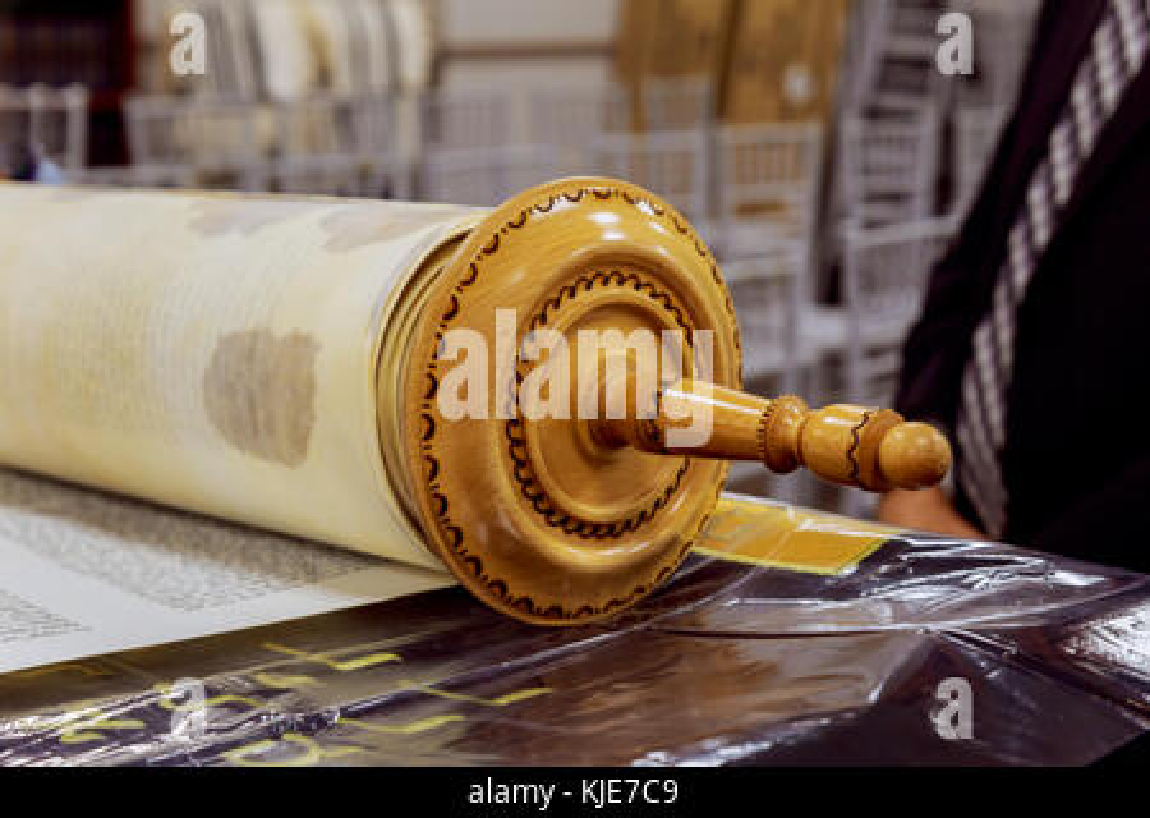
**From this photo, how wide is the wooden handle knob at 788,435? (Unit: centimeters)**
3.2

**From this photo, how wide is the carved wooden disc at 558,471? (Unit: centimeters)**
20.0

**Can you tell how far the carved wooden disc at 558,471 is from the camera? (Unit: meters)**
0.999

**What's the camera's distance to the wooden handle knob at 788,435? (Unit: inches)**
37.9

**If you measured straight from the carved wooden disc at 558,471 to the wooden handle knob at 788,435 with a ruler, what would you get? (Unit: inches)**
4.3

